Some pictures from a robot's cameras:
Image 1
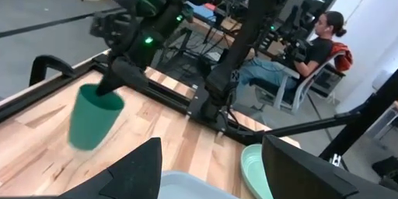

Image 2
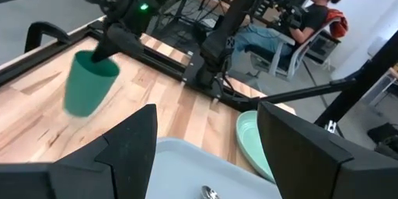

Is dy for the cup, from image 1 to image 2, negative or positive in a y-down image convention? negative
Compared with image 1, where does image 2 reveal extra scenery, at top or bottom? bottom
